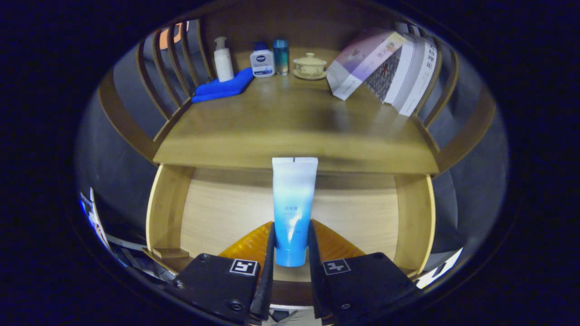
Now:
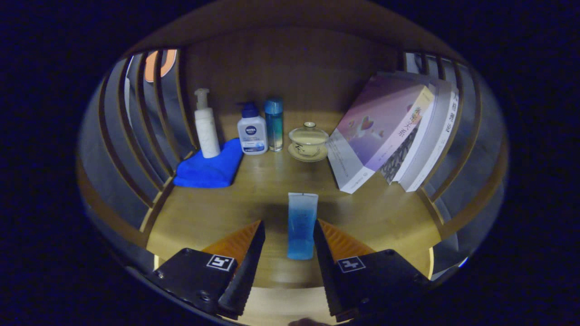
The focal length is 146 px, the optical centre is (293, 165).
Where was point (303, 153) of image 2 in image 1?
[304, 72]
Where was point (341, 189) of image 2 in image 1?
[334, 94]
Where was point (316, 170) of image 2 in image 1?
[316, 86]
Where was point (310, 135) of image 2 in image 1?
[310, 60]
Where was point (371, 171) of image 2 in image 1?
[358, 80]
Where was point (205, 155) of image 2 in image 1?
[220, 80]
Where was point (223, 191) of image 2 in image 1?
[234, 99]
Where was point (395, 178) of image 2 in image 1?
[387, 99]
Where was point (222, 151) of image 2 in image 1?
[236, 77]
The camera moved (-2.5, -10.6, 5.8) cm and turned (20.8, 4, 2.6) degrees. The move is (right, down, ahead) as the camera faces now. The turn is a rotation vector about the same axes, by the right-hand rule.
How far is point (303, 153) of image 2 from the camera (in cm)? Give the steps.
Same point in image 1: (304, 72)
Lens distortion: too large to triangulate
Estimated depth ≈ 28.9 cm
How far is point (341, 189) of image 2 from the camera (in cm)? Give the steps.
Same point in image 1: (334, 94)
Lens distortion: too large to triangulate
Estimated depth ≈ 22.9 cm
